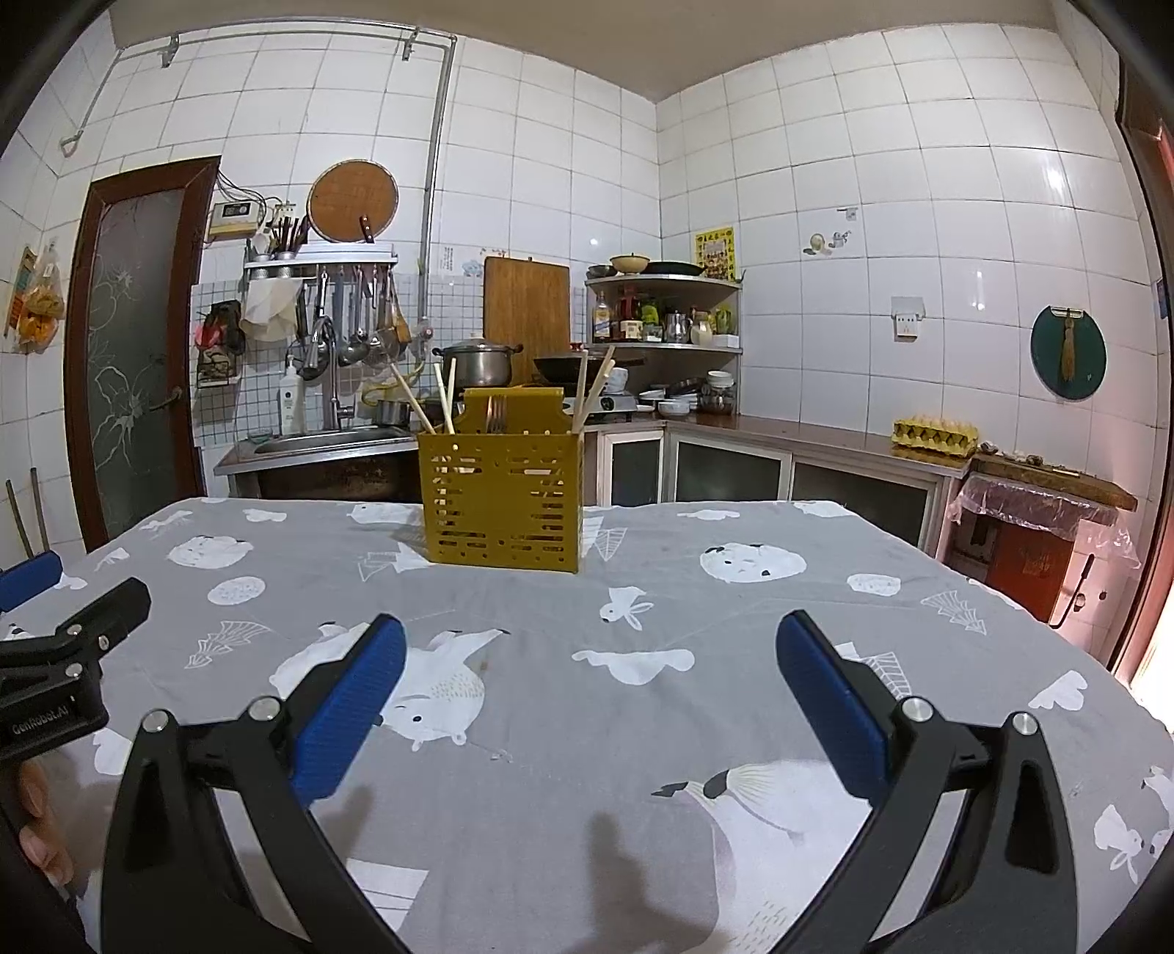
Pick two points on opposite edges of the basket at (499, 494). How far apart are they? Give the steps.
Physical span ≈ 15.1 cm
Opposite edges: (420, 476), (580, 485)
Span in pixels = √((580 - 420)² + (485 - 476)²) = 160 px
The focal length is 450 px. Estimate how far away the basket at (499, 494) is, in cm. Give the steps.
Depth = focal length · physical span / span in pixels = 450 · 15.1 / 160 = 42.5 cm
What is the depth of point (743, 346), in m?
2.00
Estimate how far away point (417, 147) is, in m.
1.40
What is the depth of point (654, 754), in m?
0.20
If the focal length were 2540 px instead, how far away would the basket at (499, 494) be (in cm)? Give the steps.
Depth = focal length · physical span / span in pixels = 2540 · 15.1 / 160 = 239.7 cm
